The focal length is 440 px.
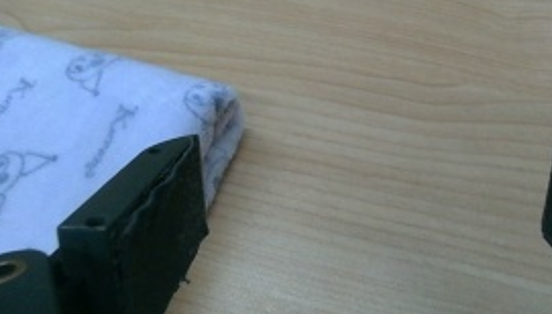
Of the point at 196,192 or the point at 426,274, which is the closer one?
the point at 196,192

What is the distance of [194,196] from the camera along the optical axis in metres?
0.097

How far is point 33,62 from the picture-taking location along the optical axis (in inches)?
7.33

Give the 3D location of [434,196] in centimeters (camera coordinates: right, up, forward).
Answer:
(5.5, -1.4, 14.8)

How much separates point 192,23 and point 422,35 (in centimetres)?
11.4

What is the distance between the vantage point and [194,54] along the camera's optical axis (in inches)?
8.37

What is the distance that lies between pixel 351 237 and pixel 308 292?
22mm

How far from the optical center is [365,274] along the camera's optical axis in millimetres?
139

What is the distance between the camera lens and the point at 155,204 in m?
0.079

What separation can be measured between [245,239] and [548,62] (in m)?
0.142

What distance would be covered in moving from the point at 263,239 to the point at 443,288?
0.060 m

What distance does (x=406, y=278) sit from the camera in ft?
0.444

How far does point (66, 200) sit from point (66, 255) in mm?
83

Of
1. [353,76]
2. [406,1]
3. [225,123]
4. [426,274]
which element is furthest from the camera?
[406,1]

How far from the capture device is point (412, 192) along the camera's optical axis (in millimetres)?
151

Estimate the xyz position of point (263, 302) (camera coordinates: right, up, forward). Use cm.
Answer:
(-0.3, -4.5, 14.1)

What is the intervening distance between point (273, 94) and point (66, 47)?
8.6 centimetres

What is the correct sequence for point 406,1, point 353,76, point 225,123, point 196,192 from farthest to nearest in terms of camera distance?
point 406,1 → point 353,76 → point 225,123 → point 196,192

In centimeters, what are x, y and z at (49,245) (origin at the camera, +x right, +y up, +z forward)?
(-6.2, -2.4, 13.3)

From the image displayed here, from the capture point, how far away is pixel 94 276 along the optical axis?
69mm

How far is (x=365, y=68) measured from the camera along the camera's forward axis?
0.613ft

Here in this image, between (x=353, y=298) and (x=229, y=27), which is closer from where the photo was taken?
(x=353, y=298)

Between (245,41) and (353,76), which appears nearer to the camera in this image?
(353,76)
